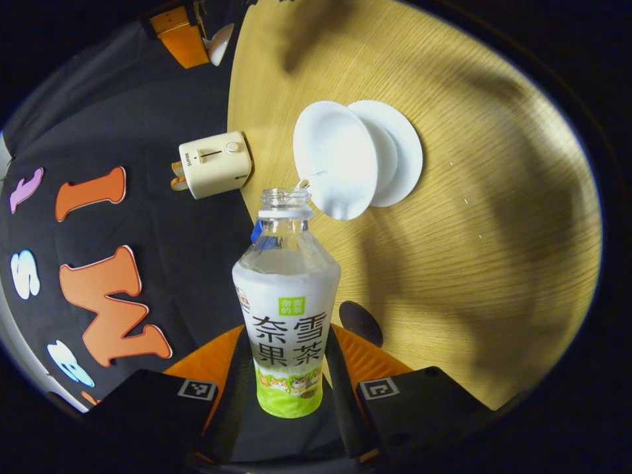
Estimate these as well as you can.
### How far away does the spot at (141,372) sit from the point where this was shot?
5.1 centimeters or so.

### closer to camera: the spot at (376,387) or the spot at (274,358)?
Pretty sure it's the spot at (376,387).

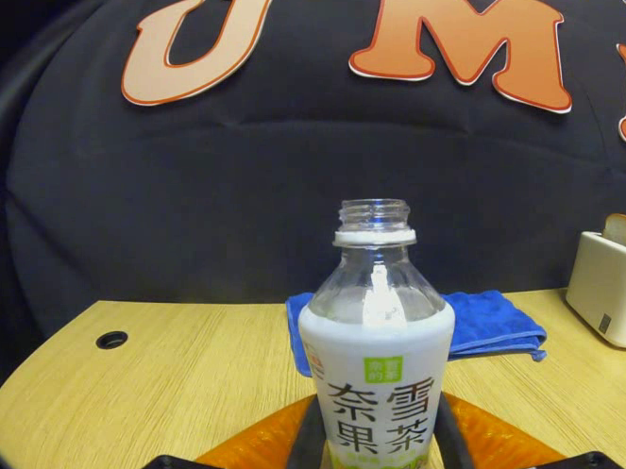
### How far away does the spot at (437,60) sit from the point where this was shot?
37.6 centimeters or so.

### closer to camera: the spot at (333,388) or the spot at (196,120)?
Pretty sure it's the spot at (333,388).

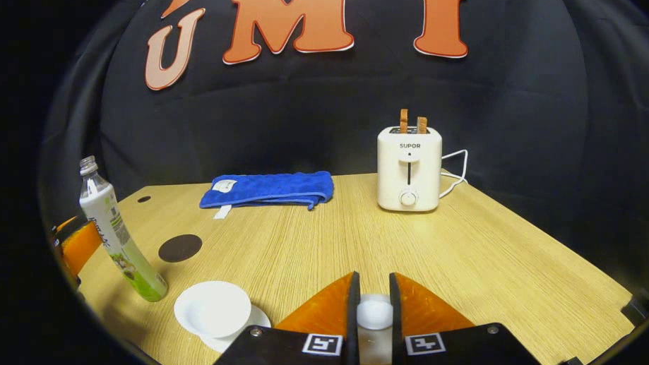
### How far away does the spot at (426,169) sit from the point where this was shot?
38.4 centimeters or so.

### closer to camera: the spot at (508,25) or the spot at (513,238)?
Pretty sure it's the spot at (513,238).

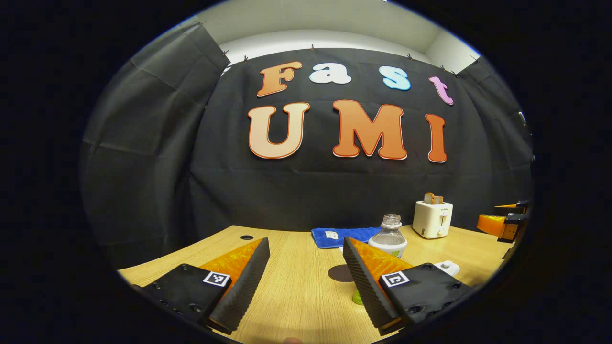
### How far away does the spot at (242,189) sit from the point where this was shot?
69.7 centimeters or so.

### closer to camera: the spot at (233,269) or the spot at (260,204)?
Pretty sure it's the spot at (233,269).

